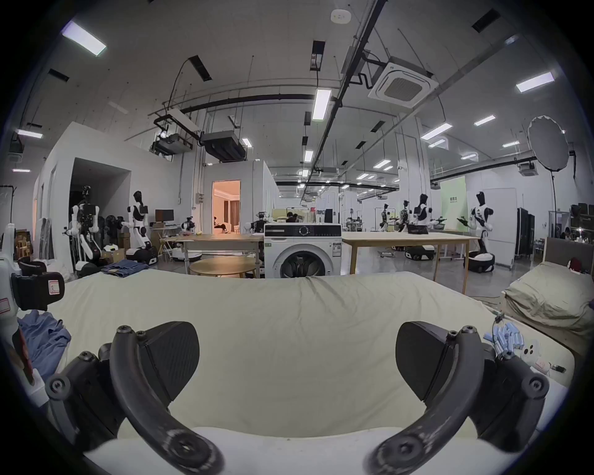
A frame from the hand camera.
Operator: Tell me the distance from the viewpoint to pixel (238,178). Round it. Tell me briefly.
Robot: Along the camera's viewing axis, pixel (238,178) is 6.00m out.
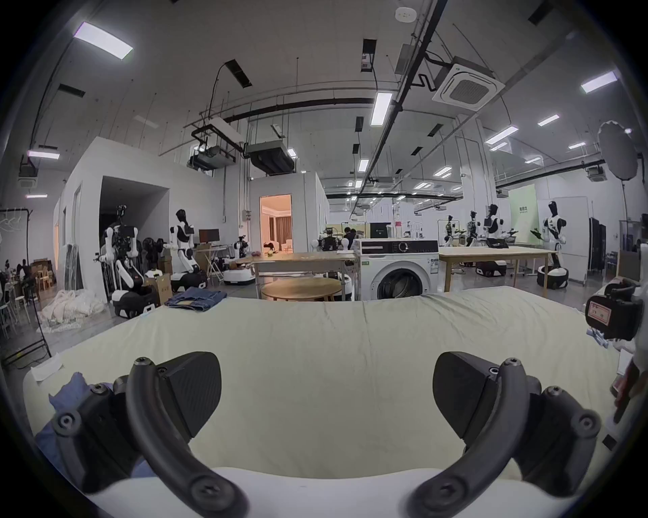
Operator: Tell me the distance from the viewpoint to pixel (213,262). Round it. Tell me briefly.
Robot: Along the camera's viewing axis, pixel (213,262) is 3.96m out.
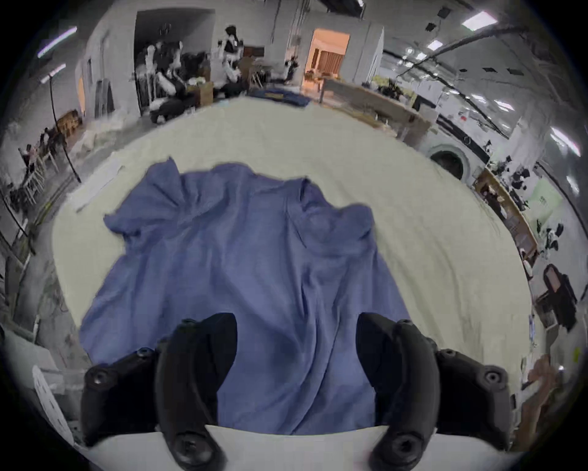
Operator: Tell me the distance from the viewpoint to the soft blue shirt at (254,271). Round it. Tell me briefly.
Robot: Along the camera's viewing axis, the soft blue shirt at (254,271) is 0.18m out.
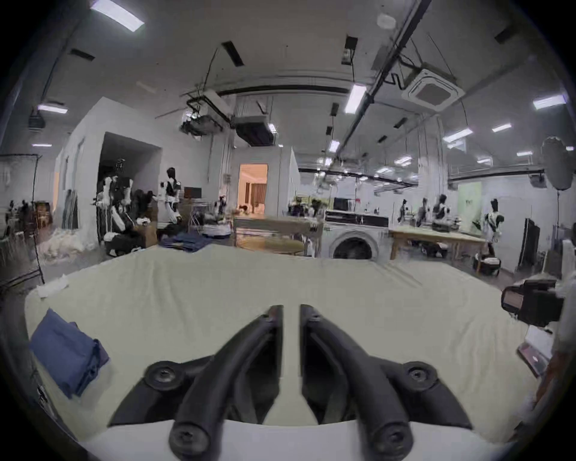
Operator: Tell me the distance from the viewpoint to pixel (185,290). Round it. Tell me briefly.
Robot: Along the camera's viewing axis, pixel (185,290) is 0.46m out.
